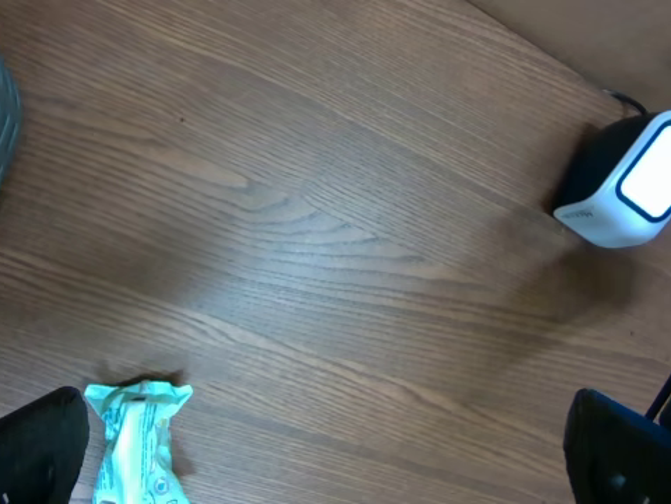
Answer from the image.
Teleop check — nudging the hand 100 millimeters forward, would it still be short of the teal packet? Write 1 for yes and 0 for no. 1
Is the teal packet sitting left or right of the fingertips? Left
